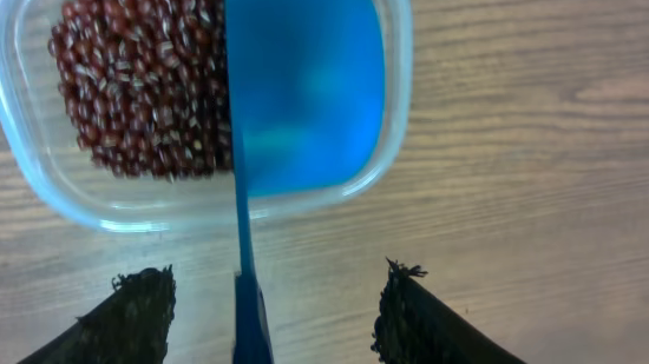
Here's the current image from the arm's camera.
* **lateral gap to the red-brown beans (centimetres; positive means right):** -6
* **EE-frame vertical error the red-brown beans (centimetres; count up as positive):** 3
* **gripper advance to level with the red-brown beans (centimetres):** 9
